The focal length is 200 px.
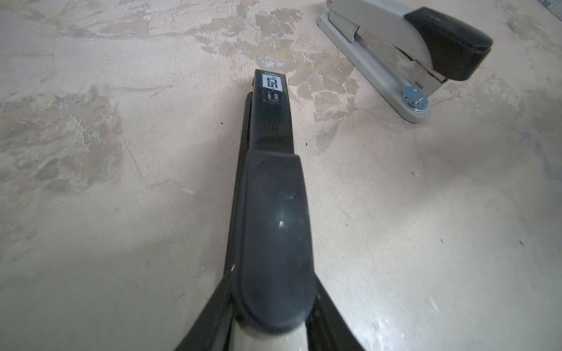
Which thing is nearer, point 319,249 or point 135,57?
point 319,249

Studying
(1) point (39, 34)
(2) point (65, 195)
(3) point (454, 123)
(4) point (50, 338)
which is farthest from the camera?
(3) point (454, 123)

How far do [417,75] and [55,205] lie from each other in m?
0.290

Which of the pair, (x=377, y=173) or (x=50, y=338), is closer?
(x=50, y=338)

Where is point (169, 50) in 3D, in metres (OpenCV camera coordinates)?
(-0.091, -0.102, 0.180)

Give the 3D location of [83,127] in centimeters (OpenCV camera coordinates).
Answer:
(-13.5, -2.8, 14.3)

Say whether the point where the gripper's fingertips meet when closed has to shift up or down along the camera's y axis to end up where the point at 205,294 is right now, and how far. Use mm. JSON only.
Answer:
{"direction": "down", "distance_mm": 19}

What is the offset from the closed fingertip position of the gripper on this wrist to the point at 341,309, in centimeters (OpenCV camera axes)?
(4.7, 3.3, 3.2)

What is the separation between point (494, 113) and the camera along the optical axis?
0.720 feet

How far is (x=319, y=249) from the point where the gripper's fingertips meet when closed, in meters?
0.056

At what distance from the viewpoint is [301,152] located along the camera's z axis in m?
0.163

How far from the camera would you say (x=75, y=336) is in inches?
4.04

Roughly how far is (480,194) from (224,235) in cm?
22.5

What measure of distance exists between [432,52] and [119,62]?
25.9 cm

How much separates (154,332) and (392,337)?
0.144 meters

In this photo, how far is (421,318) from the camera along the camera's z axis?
13.2 cm

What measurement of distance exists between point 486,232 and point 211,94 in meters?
0.255

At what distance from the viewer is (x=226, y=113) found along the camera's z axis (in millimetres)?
165

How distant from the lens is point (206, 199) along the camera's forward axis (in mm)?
138

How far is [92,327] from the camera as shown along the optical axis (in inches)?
4.13

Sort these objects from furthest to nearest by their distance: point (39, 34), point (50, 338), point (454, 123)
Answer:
point (454, 123)
point (39, 34)
point (50, 338)

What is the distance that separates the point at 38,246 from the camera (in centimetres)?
11.4

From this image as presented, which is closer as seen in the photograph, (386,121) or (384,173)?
(384,173)

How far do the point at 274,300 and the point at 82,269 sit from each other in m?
0.121

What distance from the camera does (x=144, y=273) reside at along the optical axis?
0.384 ft

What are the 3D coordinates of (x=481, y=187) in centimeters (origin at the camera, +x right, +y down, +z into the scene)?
(19.4, 1.5, 17.9)

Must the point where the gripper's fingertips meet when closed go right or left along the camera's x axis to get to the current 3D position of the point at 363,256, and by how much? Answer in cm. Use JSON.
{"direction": "right", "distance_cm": 6.8}
